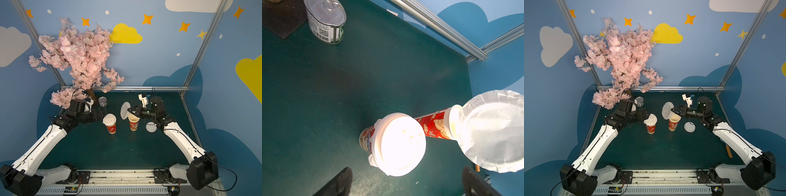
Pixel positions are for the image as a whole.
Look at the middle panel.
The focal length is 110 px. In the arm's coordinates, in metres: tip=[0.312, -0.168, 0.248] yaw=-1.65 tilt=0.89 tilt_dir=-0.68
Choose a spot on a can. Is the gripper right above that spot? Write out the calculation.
Can: at (326, 23)
Spot straight below the gripper: (379, 155)
Offset right in the image ≈ -0.089 m
Offset up in the image ≈ 0.237 m
Image right, in the arm's axes = (cos(yaw), sin(yaw)) = (cos(-1.65), sin(-1.65)) = (-0.079, -0.997)
Image up, in the arm's axes = (-sin(yaw), cos(yaw)) = (0.997, -0.079)
Move = offset right × image right + offset up × image up = -0.089 × (-0.079, -0.997) + 0.237 × (0.997, -0.079) = (0.243, 0.070) m
New position = tip + move = (0.312, -0.168) + (0.243, 0.070) = (0.555, -0.098) m
Length of the move = √(0.243² + 0.070²) = 0.253 m
Lined up (within 0.02 m)? 0.253 ≥ 0.02, so no
